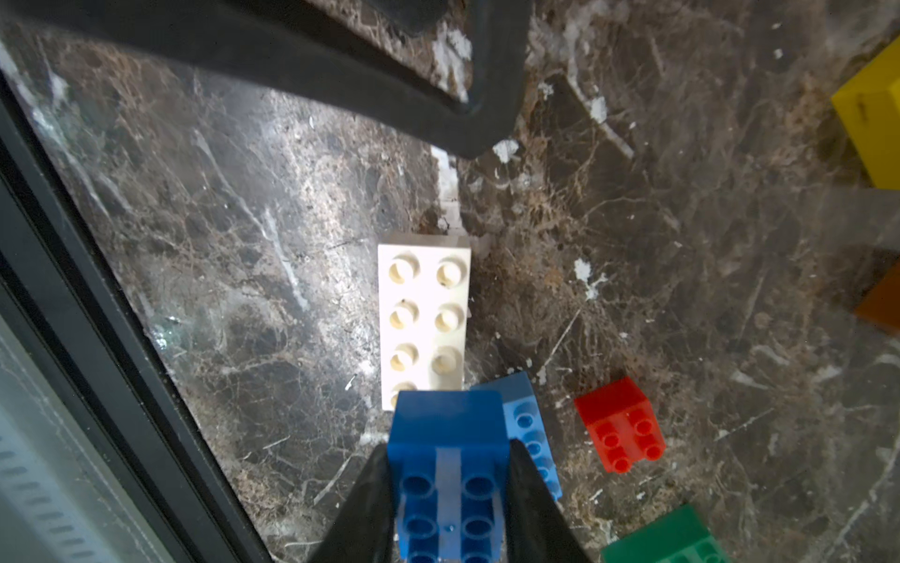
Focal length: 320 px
the green brick at (673,540) lateral position vs fingertips (mm; count right as positive): +133
EE-frame vertical error the green brick at (673,540) (mm; use signs: + is up): -126
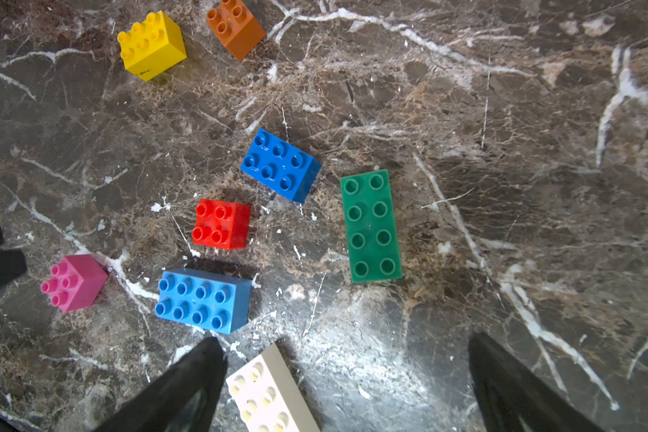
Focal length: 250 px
the end blue brick at (283,167) lateral position vs fingertips (mm; use signs: + is right): -46
EE-frame vertical error the end blue brick at (283,167) (mm; positive means up): +31
